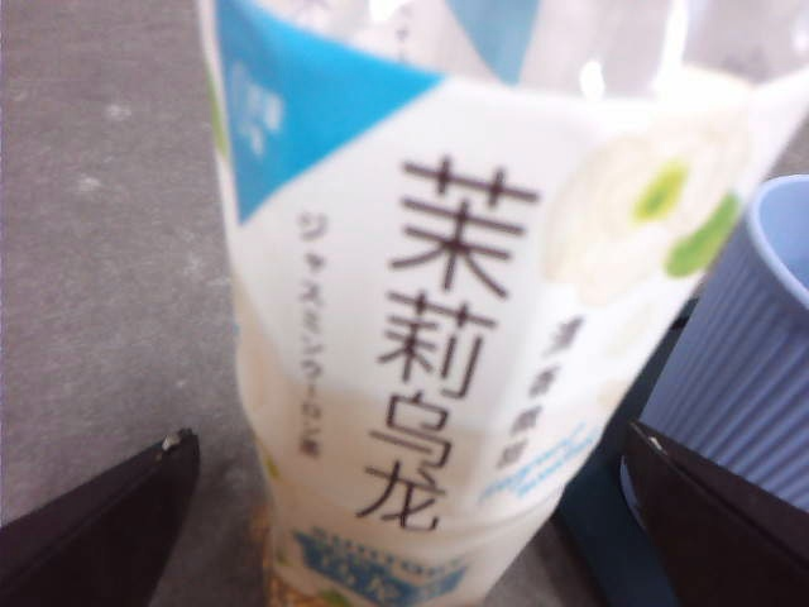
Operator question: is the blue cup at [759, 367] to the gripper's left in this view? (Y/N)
N
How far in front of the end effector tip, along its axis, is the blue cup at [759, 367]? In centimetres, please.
2.0 cm
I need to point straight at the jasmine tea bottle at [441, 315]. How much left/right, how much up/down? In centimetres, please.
0.2 cm to the right, 4.8 cm up
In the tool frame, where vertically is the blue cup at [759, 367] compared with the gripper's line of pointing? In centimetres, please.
0.8 cm up
